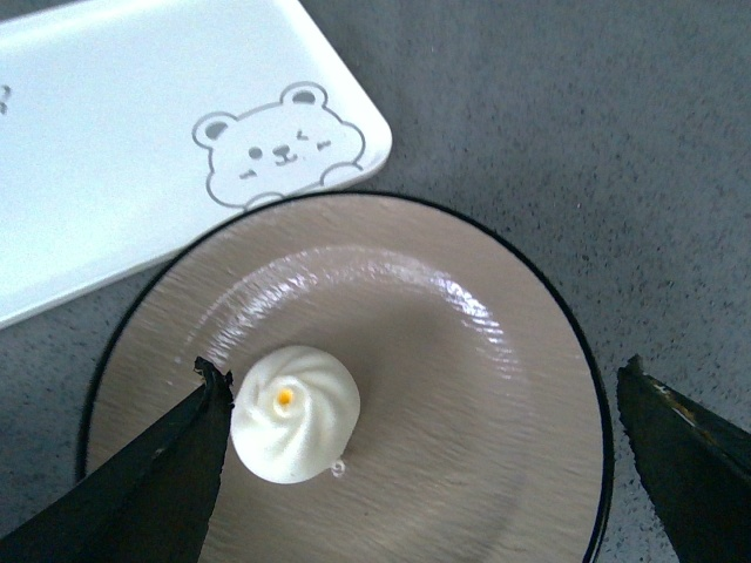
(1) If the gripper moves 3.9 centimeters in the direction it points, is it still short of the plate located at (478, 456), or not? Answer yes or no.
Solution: Yes
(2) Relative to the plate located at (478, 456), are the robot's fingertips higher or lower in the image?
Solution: The robot's fingertips are higher in the image.
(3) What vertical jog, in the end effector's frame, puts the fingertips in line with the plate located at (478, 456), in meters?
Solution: Move 0.093 meters down.
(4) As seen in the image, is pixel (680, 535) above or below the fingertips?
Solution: Pixel (680, 535) appears below the fingertips in the image.
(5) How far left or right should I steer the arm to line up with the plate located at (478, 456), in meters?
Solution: Should be 0.036 meters to the right.
